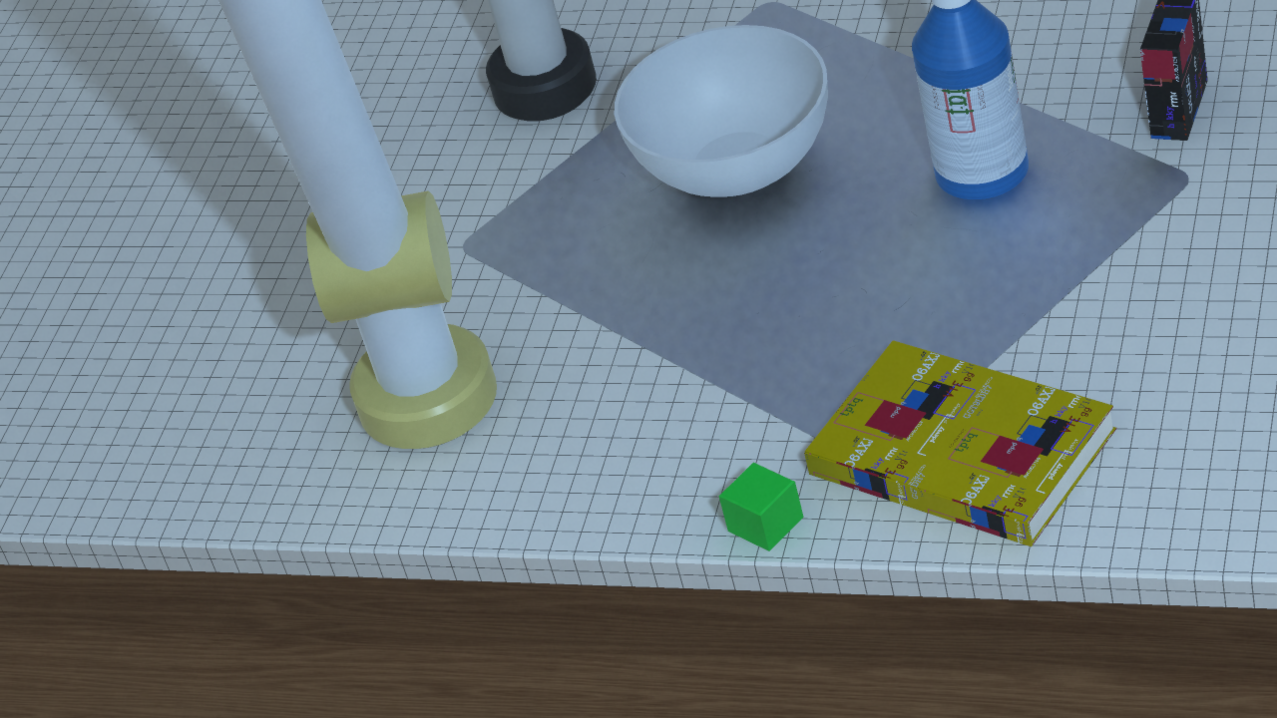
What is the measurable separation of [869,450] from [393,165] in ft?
1.819

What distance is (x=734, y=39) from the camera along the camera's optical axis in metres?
2.484

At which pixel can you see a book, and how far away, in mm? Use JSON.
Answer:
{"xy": [961, 442], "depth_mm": 2169}

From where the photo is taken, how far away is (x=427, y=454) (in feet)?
7.550

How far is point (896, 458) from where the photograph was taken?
217.1cm

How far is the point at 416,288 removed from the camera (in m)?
2.217

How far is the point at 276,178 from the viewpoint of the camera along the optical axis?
8.445ft

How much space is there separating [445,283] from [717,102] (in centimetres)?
35.4

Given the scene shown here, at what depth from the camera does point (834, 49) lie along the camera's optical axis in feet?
8.361

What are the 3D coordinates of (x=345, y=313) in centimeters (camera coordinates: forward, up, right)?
(223.4, 3.1, -20.2)

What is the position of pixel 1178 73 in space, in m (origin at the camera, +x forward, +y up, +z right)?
(2.341, 0.206, 0.390)

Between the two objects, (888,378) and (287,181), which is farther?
(287,181)

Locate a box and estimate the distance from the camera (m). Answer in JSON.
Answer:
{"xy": [1173, 68], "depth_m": 2.339}

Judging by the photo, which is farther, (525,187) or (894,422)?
(525,187)

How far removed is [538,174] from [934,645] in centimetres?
66.7

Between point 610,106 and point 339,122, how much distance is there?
49.7cm

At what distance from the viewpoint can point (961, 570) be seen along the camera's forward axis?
2117 mm

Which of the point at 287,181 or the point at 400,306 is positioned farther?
the point at 287,181

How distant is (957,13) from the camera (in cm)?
229.4
